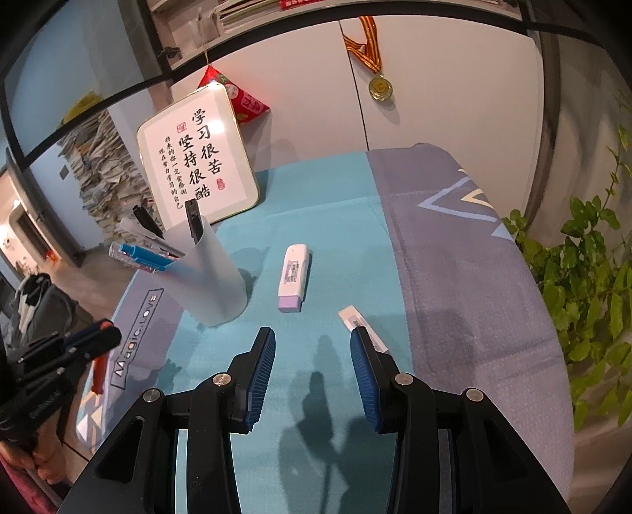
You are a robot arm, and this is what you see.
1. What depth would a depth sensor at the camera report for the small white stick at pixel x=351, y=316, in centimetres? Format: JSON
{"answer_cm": 20.1}
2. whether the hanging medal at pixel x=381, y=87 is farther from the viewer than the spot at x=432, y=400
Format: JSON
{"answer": true}
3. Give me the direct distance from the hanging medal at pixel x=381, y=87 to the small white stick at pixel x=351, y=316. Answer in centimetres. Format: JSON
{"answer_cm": 52.7}
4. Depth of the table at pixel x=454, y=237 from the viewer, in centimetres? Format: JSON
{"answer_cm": 23.8}
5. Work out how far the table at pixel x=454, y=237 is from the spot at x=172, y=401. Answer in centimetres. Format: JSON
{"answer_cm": 28.1}
